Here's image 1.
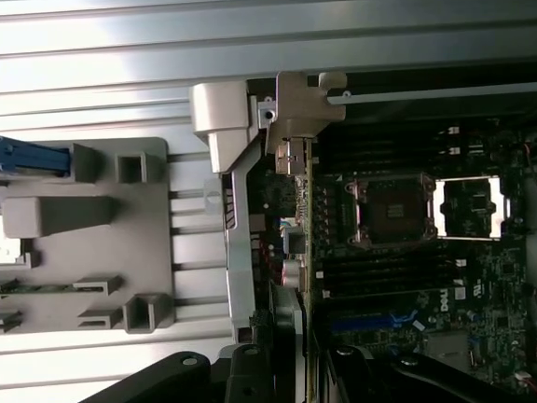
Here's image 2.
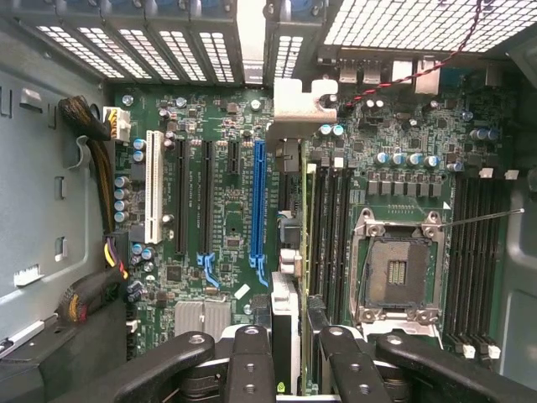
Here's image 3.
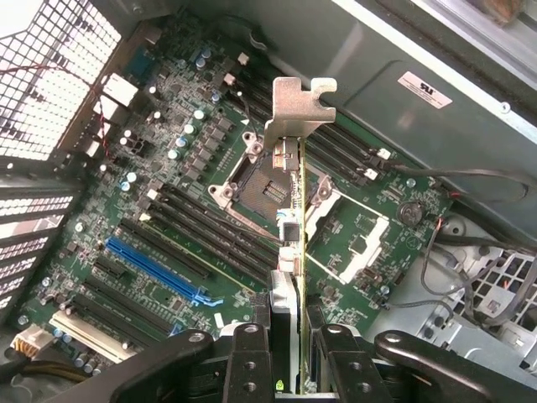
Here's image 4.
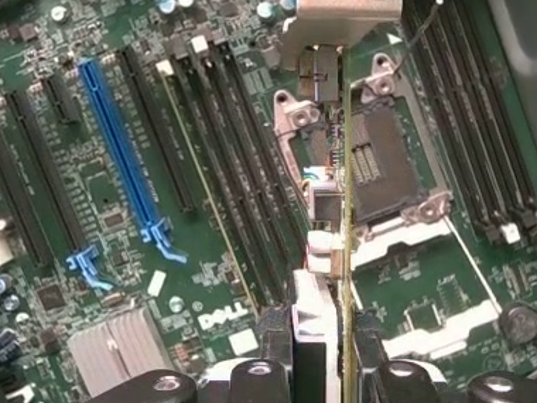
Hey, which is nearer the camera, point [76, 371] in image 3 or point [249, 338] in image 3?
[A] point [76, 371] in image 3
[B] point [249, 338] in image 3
[B] point [249, 338] in image 3
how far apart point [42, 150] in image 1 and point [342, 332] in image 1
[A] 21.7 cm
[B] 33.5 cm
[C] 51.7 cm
[B] 33.5 cm
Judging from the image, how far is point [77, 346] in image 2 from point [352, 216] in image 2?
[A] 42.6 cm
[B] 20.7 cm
[B] 20.7 cm
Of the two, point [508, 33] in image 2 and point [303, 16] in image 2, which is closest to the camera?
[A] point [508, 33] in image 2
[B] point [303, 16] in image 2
[B] point [303, 16] in image 2
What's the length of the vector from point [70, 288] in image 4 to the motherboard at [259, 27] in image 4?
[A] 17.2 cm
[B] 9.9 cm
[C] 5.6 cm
[A] 17.2 cm
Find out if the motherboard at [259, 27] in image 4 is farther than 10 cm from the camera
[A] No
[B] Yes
[B] Yes
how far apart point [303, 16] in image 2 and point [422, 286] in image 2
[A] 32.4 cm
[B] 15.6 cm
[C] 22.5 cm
[C] 22.5 cm
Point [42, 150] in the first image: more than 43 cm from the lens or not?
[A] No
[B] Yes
[A] No
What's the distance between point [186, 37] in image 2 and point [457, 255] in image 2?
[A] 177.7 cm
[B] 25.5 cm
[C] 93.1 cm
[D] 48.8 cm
[B] 25.5 cm
